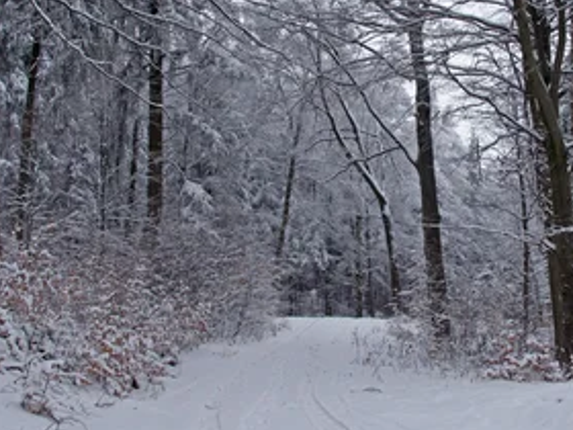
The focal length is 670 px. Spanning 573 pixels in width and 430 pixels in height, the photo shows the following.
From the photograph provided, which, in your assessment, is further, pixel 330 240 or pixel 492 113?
pixel 330 240

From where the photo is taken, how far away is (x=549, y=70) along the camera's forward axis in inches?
317

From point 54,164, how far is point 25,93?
262 centimetres

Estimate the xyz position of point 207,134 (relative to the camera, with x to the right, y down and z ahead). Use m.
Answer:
(-2.63, -2.82, 23.46)

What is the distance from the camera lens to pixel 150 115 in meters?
16.2

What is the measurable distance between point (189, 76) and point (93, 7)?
21.0 feet

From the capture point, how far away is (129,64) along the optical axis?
46.8 feet

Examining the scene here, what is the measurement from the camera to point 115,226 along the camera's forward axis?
704 inches

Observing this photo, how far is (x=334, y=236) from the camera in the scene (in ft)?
115

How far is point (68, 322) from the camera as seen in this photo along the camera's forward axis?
8.08 m

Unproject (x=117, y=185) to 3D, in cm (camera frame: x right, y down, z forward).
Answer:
(-544, -106, 2323)

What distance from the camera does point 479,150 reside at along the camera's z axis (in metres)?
10.4

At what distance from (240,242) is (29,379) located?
13.8 m

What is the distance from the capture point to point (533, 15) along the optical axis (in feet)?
26.6

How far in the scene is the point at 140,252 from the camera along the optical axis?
12.6 m

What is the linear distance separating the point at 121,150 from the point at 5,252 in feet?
40.9

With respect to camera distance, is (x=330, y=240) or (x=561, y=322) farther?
(x=330, y=240)

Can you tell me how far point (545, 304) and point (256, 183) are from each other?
19.9 metres

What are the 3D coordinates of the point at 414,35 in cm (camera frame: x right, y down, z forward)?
(182, -255, 917)

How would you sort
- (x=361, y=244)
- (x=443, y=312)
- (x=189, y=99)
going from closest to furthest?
(x=443, y=312) < (x=189, y=99) < (x=361, y=244)

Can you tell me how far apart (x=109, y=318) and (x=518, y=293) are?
801 centimetres

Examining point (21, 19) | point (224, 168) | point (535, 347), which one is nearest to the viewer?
point (535, 347)

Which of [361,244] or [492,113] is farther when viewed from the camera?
[361,244]
